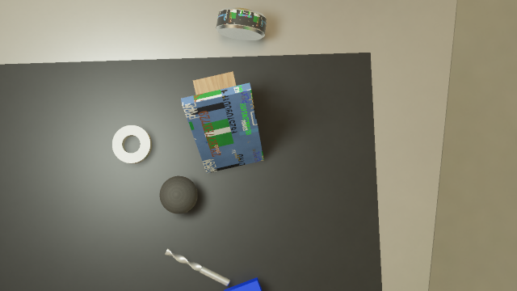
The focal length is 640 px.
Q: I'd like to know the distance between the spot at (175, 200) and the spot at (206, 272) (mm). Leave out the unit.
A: 142
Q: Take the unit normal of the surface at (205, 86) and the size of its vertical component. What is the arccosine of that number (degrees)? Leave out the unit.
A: 0
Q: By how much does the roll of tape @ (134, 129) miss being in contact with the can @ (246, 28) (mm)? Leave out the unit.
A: 213
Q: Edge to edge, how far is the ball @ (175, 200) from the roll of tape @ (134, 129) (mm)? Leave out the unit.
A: 58
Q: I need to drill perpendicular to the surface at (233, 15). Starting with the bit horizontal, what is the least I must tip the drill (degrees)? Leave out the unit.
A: 73
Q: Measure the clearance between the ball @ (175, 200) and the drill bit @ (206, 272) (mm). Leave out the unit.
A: 66
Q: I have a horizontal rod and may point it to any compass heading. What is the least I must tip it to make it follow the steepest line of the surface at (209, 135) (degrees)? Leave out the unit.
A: 65
